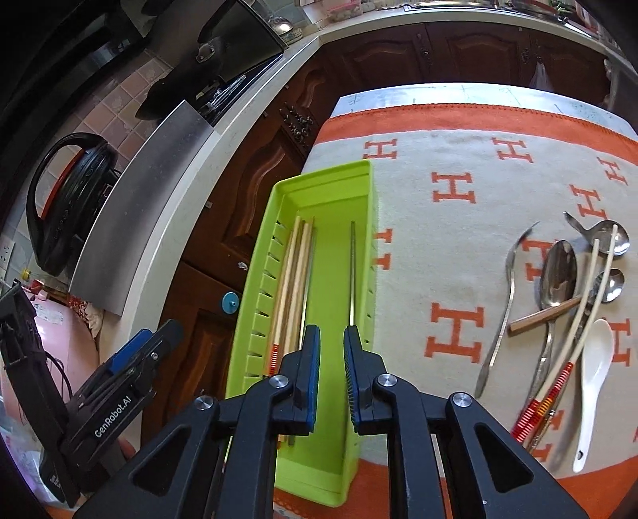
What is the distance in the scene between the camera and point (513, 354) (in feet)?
0.468

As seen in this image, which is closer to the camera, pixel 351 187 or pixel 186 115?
pixel 351 187

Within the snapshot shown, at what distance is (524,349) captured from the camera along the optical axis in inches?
5.48

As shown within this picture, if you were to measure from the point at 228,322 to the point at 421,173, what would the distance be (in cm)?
36.7

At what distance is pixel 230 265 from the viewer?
382 mm

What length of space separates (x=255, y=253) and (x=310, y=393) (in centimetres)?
18.0

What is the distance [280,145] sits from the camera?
470mm

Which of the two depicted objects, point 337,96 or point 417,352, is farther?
point 337,96

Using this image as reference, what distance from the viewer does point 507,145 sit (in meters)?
0.209

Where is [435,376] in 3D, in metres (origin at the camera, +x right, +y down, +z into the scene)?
(0.081, 0.079, 0.165)

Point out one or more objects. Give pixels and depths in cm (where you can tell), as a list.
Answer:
- metal chopstick (352,272): 22.9 cm
- black cooker (72,200)
- white spoon (594,367)
- lime-green tray (331,173): 24.2 cm
- fork (510,292): 16.2 cm

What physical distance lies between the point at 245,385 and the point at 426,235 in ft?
0.715

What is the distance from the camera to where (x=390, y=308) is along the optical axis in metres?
0.203

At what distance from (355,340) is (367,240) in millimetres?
97

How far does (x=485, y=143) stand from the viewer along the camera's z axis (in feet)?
0.732

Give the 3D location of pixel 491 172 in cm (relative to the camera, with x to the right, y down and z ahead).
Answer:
(17.6, -11.1, 20.8)

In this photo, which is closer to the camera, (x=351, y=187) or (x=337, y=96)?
(x=351, y=187)

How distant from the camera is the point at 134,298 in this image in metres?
0.231
